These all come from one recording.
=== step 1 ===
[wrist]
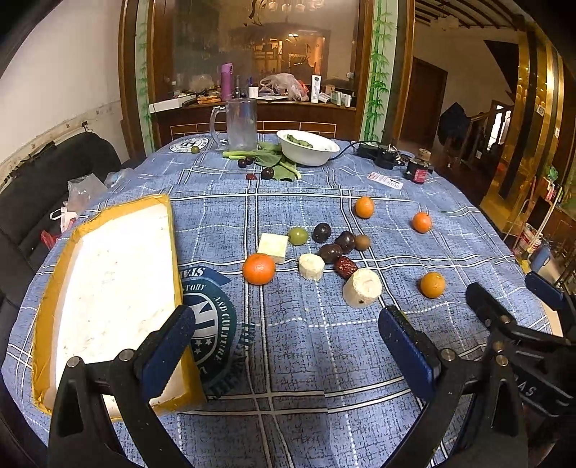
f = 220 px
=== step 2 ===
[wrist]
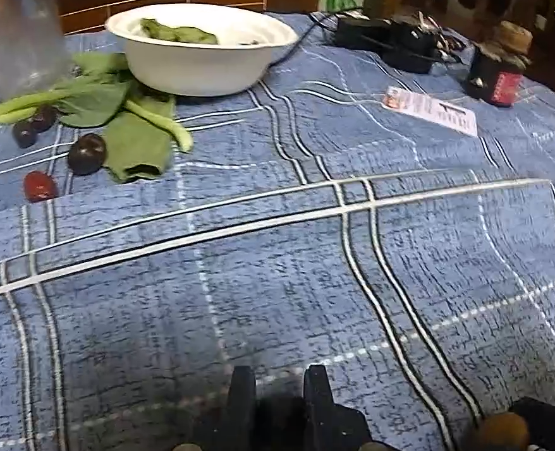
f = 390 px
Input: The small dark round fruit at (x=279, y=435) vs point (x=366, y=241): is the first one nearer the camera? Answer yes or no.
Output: Yes.
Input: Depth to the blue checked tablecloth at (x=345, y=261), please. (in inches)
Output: 7.1 in.
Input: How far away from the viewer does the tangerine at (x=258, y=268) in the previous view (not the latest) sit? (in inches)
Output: 8.8 in.
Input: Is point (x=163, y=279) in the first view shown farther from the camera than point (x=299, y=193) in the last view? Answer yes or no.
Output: Yes.
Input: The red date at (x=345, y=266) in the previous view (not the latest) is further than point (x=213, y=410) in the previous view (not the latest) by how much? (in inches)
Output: 4.3 in.
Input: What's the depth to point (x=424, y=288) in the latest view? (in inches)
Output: 6.9 in.
